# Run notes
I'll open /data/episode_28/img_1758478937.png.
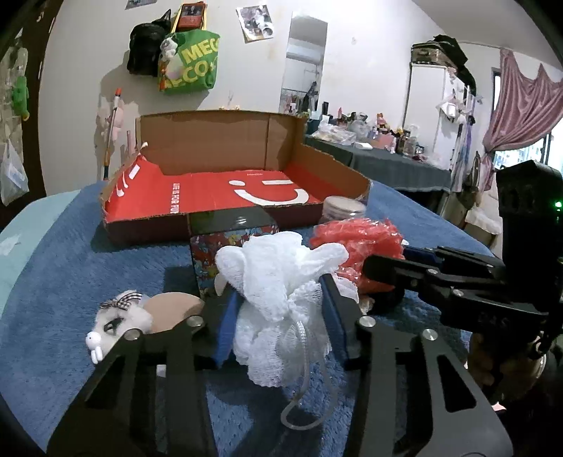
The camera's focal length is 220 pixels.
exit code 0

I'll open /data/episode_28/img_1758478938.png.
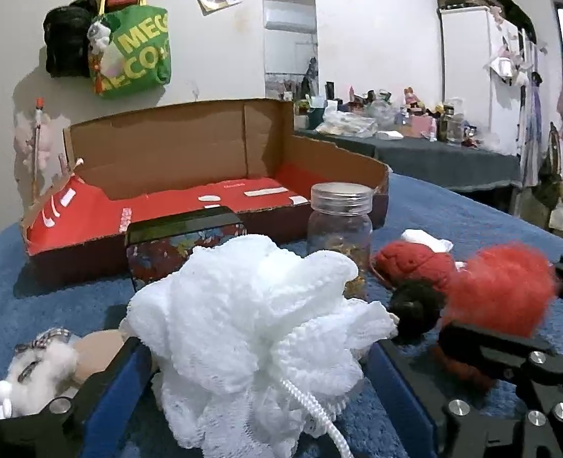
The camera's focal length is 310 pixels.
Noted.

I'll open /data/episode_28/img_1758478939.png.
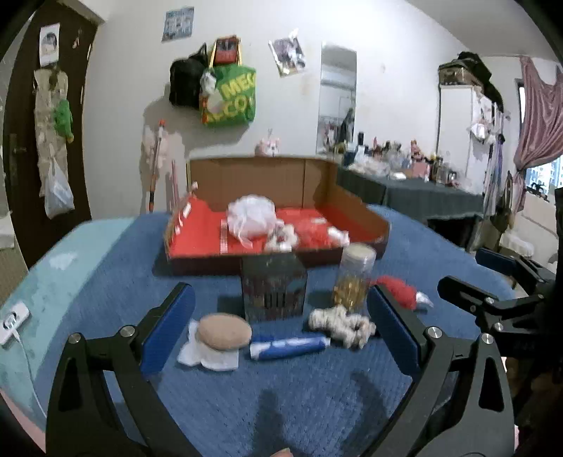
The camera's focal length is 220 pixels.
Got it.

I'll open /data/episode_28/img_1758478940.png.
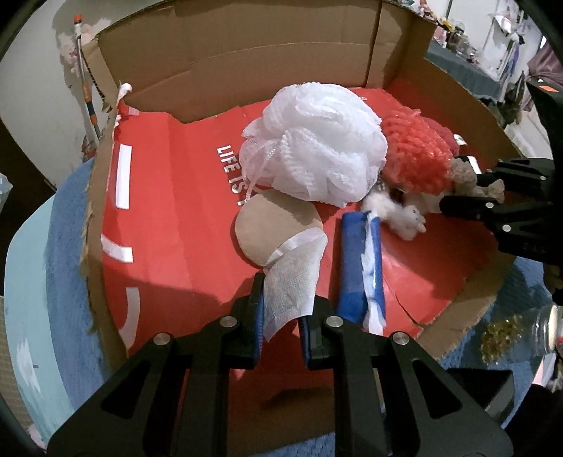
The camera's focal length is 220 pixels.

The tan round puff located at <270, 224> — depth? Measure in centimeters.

12.9 cm.

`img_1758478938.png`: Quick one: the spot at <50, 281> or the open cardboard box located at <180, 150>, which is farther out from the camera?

The open cardboard box located at <180, 150>.

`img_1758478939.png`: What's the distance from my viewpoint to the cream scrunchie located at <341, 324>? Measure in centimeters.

20.7 cm.

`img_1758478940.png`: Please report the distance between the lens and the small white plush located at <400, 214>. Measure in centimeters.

13.1 cm.

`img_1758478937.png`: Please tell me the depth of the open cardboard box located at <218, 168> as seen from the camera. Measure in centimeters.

45.6 cm.

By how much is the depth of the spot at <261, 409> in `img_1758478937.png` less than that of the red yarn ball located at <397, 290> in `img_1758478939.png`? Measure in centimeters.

14.7 cm.

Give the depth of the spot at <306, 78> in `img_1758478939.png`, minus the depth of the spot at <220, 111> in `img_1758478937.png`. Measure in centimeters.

82.5 cm.

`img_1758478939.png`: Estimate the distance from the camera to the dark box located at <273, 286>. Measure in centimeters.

21.3 cm.

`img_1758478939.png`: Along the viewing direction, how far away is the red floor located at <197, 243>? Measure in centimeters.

35.4 cm.

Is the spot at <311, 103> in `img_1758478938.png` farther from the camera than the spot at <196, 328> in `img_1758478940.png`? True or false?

True.

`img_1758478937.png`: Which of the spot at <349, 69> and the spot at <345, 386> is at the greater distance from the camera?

The spot at <349, 69>.

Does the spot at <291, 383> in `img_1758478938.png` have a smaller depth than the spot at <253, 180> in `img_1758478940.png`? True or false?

True.

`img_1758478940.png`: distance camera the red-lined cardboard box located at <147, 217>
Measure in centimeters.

11.7 cm.

